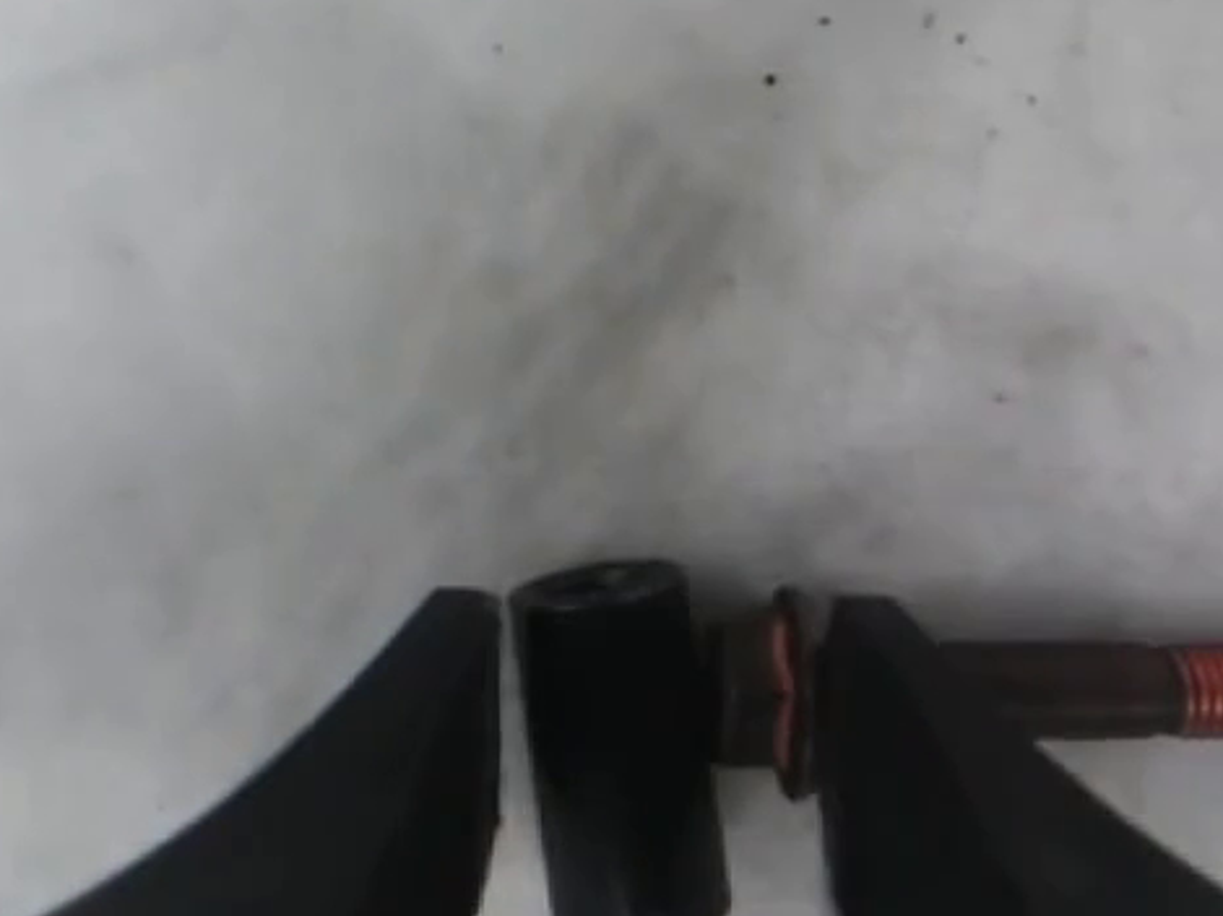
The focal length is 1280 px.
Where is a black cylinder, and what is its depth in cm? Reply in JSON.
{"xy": [615, 696], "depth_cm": 11.8}
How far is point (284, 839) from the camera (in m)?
0.075
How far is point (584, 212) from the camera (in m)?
0.136
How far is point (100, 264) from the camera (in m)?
0.134
